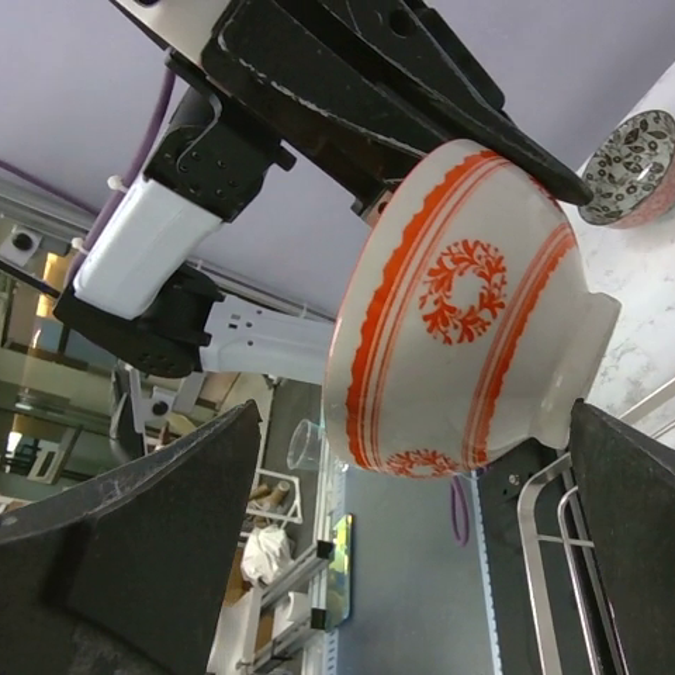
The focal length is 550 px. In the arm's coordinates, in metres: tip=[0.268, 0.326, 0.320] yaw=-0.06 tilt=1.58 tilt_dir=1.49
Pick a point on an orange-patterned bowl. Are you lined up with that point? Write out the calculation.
Orange-patterned bowl: at (471, 338)
Going straight down, the gripper lands at: (413, 415)
Gap right in the picture ~ 0.029 m
Gap up in the picture ~ 0.007 m
Picture right, in the arm's axes = (cos(yaw), sin(yaw)) = (cos(-0.06), sin(-0.06)) = (0.998, -0.060)
Picture up, in the arm's axes = (-sin(yaw), cos(yaw)) = (0.060, 0.998)
Move = gap right * picture right + gap up * picture up = 0.029 * (0.998, -0.060) + 0.007 * (0.060, 0.998) = (0.029, 0.005) m
Target = tip + move = (0.268, 0.326) + (0.029, 0.005) = (0.297, 0.331) m
Length of the move = sqrt(0.029**2 + 0.005**2) = 0.029 m
Lined up (within 0.02 m)? 0.029 >= 0.02, so no
